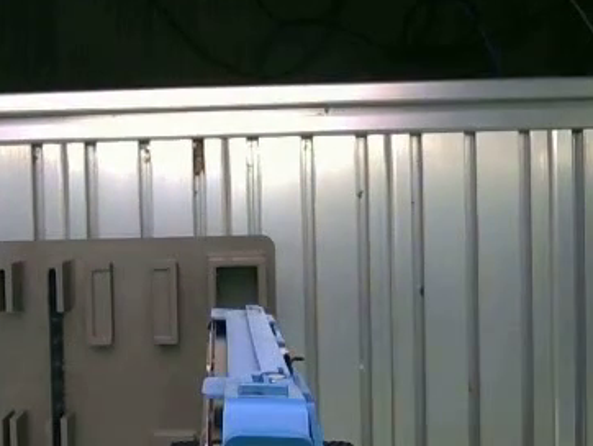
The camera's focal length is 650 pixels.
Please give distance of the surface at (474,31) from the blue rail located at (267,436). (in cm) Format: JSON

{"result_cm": 134.8}

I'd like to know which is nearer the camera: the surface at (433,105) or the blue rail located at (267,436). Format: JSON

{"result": "blue rail located at (267,436)"}

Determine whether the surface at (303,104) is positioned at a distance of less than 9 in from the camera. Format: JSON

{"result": false}

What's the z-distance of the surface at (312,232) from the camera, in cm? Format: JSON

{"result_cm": 48.4}

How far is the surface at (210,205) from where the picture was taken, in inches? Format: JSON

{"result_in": 18.7}

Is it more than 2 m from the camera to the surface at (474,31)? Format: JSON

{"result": false}

